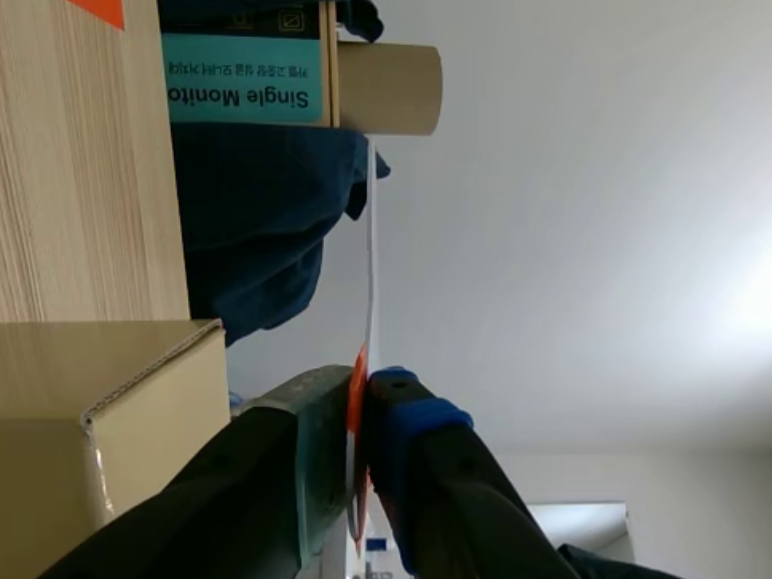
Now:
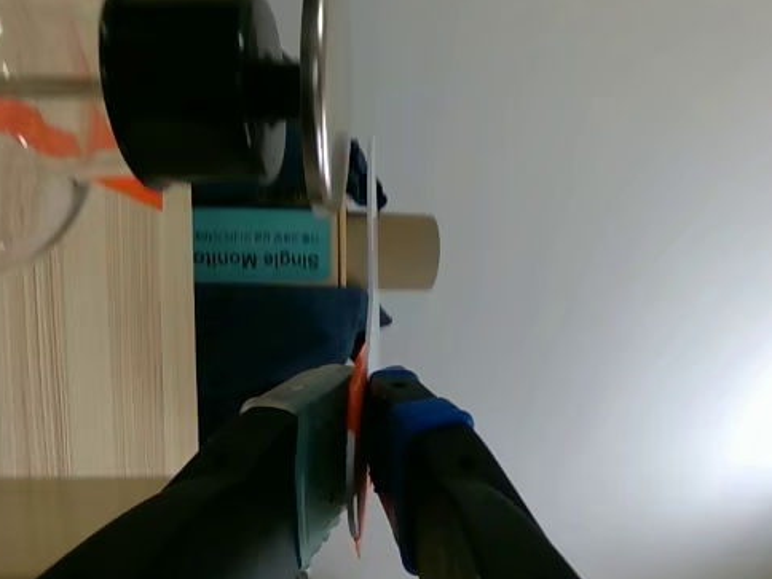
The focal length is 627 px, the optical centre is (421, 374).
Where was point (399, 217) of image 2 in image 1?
[397, 47]
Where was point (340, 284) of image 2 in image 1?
[333, 124]
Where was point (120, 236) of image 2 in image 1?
[75, 56]
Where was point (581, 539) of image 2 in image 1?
[578, 403]
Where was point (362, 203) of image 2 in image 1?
[355, 31]
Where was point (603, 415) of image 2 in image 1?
[608, 278]
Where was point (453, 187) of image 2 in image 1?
[457, 21]
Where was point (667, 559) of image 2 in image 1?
[661, 421]
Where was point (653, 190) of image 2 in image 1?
[679, 25]
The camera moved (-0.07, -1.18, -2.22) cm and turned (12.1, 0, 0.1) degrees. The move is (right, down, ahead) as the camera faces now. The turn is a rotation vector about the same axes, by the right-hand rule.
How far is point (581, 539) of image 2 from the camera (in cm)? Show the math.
In image 1: (578, 403)
Lens distortion: small
Corrected for the turn = (578, 403) rotated by (-12.1, 0, -0.1) degrees = (583, 539)
Disparity in x = 583 − 581 = 2 px, too small to triangulate
Estimated depth ≈ 209.9 cm
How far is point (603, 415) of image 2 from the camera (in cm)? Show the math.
In image 1: (608, 278)
Lens distortion: small
Corrected for the turn = (608, 278) rotated by (-12.1, 0, -0.1) degrees = (606, 411)
Disparity in y = 411 − 415 = -4 px, too small to triangulate
Estimated depth ≈ 157.5 cm
